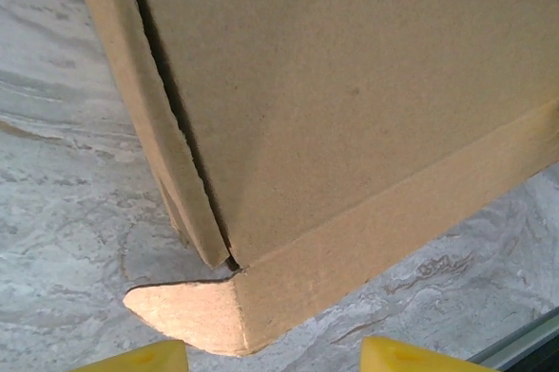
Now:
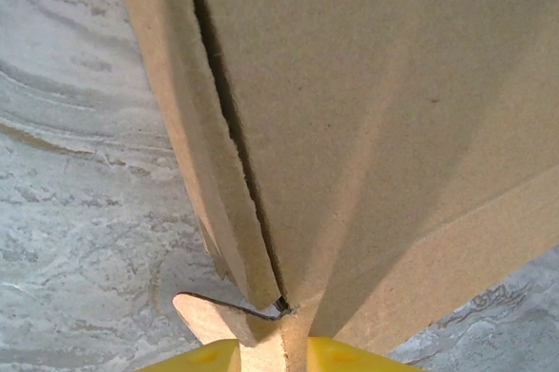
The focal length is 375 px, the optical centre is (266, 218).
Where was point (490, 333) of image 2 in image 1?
[436, 299]
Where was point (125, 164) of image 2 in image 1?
[92, 148]
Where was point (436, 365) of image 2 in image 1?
[387, 328]
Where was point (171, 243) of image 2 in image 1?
[136, 217]
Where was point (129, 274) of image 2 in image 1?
[99, 245]
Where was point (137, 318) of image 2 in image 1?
[108, 283]
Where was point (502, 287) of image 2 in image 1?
[446, 257]
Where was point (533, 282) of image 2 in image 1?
[475, 252]
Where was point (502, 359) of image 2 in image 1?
[450, 323]
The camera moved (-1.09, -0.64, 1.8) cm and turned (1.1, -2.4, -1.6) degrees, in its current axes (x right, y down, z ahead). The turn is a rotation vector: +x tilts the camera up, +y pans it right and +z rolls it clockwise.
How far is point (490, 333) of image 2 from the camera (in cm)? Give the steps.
In image 1: (436, 299)
Lens distortion: small
Corrected for the turn = (436, 299) rotated by (-1.1, 2.4, 1.6) degrees = (454, 313)
Disparity in x = 454 - 490 = -36 px
Pixels from centre = 454 - 266 = 188 px
Depth = (focal length * move right - pixels from centre * move ahead) / disparity = (375 * (-1.09) - 188 * 1.8) / (-36) = (-408.75 - 338.4) / (-36) = -747.15 / (-36) = 20.8 cm
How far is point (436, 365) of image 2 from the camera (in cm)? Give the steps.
In image 1: (387, 328)
Lens distortion: small
Corrected for the turn = (387, 328) rotated by (-1.1, 2.4, 1.6) degrees = (402, 341)
Disparity in x = 402 - 436 = -34 px
Pixels from centre = 402 - 266 = 136 px
Depth = (focal length * move right - pixels from centre * move ahead) / disparity = (375 * (-1.09) - 136 * 1.8) / (-34) = (-408.75 - 244.8) / (-34) = -653.55 / (-34) = 19.2 cm
